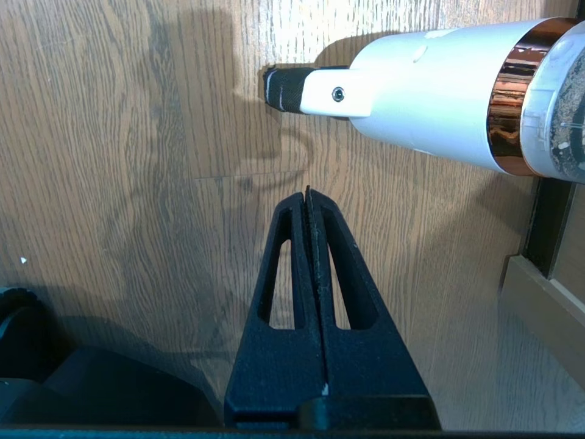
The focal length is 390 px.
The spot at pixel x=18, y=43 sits 35 cm from the camera.
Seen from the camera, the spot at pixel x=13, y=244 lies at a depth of 44 cm.
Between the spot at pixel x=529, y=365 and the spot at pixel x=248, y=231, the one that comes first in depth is the spot at pixel x=248, y=231.
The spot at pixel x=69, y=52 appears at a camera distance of 36 cm.
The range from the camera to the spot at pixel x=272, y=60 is 37 cm.
